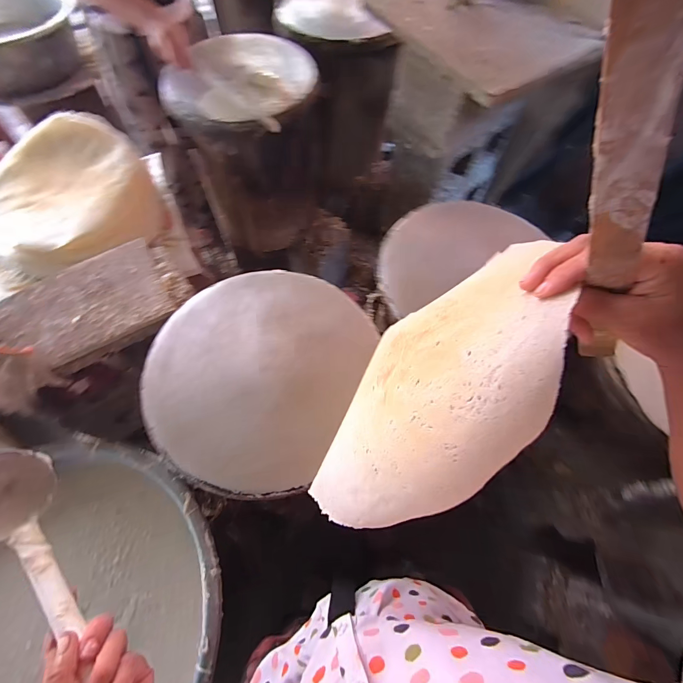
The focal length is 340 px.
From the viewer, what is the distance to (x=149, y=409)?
0.51 metres

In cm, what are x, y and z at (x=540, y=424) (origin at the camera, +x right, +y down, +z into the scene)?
(14.3, 5.9, 24.1)

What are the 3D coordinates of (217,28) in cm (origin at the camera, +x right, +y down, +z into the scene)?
(-58.5, -147.4, 158.7)

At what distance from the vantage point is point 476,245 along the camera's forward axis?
29.66 inches

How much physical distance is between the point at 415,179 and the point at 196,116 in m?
0.61

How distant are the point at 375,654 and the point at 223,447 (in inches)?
12.03

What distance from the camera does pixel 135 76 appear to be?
1.11 meters

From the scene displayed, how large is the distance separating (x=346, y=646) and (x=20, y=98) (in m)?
2.04

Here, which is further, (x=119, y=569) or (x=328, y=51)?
(x=328, y=51)

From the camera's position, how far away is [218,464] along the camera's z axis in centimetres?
48.6

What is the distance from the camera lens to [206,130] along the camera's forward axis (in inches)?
32.20

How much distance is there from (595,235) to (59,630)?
50.2 centimetres

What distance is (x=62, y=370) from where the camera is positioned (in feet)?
2.06

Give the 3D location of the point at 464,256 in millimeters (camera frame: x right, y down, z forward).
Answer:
(275, -189, 754)

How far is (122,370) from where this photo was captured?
712mm

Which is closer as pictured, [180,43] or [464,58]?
[464,58]

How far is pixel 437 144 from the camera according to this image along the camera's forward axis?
2.748ft

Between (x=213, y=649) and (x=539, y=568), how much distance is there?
952 millimetres

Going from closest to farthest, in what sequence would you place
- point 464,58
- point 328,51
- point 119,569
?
point 119,569, point 464,58, point 328,51

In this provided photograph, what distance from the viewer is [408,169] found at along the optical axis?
3.342ft

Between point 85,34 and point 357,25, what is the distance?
1.28 metres

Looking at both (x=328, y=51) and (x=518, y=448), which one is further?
(x=328, y=51)

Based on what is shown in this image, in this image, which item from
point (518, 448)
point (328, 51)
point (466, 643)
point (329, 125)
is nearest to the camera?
point (518, 448)
